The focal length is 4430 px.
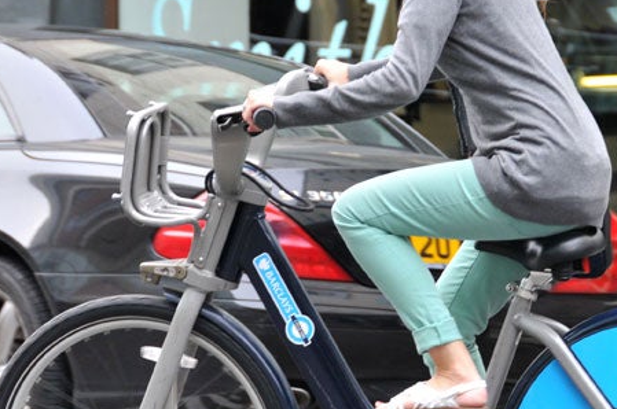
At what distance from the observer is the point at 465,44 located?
935 cm

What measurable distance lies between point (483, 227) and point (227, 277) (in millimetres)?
662

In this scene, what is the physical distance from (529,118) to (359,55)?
1398cm

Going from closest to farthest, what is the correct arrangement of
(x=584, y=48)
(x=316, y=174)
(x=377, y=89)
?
(x=377, y=89), (x=316, y=174), (x=584, y=48)

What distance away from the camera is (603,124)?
22.3 m

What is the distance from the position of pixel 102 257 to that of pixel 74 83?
1.07 meters

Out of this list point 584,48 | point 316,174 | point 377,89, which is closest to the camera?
point 377,89

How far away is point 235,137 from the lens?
31.2ft

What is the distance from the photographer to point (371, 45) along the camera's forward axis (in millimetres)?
23213

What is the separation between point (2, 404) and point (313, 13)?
542 inches

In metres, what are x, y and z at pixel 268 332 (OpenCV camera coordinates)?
(-0.11, 0.37, 12.63)

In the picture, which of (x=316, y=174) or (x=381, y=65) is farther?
(x=316, y=174)

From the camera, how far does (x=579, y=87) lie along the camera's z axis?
2245 centimetres

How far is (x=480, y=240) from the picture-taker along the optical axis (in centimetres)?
961

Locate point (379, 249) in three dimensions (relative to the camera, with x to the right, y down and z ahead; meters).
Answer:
(0.15, 0.10, 9.46)

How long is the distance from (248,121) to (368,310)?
10.4 feet

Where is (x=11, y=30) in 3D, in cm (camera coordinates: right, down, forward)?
(-99, -58, 1473)

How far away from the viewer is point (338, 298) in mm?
12439

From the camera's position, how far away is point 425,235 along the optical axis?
31.1 feet

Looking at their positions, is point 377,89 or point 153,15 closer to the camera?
point 377,89

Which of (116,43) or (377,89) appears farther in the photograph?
(116,43)

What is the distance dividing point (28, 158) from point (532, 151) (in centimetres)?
446

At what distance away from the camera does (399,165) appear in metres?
13.3
